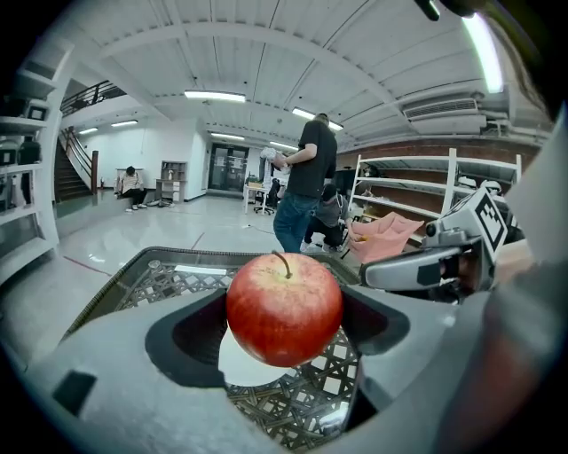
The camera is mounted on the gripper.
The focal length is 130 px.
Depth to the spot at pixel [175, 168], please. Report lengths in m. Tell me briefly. It's roughly 3.50 meters from the lens.
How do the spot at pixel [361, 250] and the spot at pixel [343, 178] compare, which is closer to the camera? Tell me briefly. The spot at pixel [361, 250], it seems.
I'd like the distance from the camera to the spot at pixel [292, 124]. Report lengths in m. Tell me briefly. Maybe 3.70 meters.
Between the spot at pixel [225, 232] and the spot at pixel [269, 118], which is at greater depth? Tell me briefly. It's the spot at pixel [269, 118].
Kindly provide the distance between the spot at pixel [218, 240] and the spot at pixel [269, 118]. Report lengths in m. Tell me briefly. ~3.87 meters
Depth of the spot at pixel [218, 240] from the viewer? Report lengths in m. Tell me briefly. About 1.86 meters from the camera.
